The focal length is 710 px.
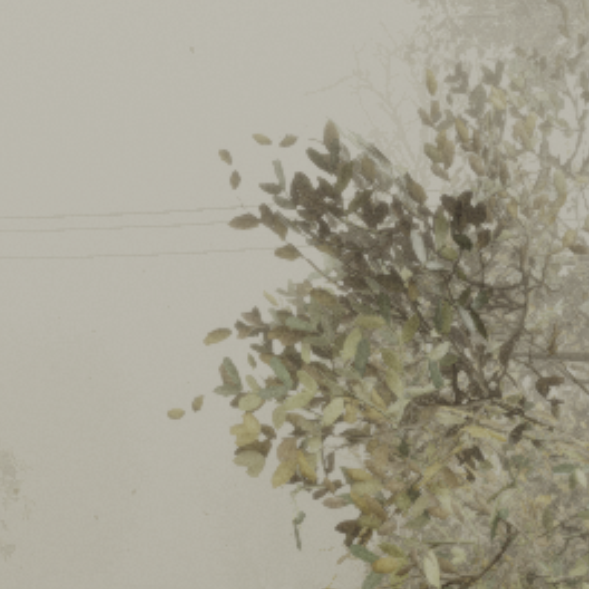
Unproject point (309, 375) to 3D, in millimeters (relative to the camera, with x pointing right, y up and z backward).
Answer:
(104, -430, -3690)

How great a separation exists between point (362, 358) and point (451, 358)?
2.25 ft

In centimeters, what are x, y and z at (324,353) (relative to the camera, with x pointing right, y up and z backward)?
(21, -37, -430)

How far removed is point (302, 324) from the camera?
12.5 feet

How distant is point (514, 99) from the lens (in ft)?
14.4

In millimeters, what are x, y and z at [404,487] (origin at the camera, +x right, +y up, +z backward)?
(553, -939, -3366)

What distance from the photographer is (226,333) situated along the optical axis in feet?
13.0

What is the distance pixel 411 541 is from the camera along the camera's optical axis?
11.7ft

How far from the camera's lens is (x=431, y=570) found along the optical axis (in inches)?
138

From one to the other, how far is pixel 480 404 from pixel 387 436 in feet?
1.92

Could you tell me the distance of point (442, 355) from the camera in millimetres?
3217
